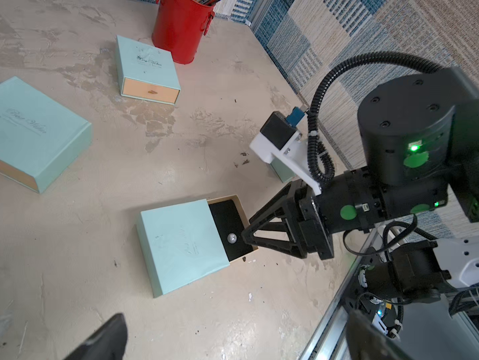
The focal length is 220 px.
3 inches forward along the gripper axis — would that still leave it short of the box at (12, 128)?

Yes

sideways + vertical offset from gripper axis to the box at (12, 128)
I need it in inches. Reply in plain English.

The end effector points straight at the box at (12, 128) after shifting 8.9 inches to the left and 1.6 inches up.

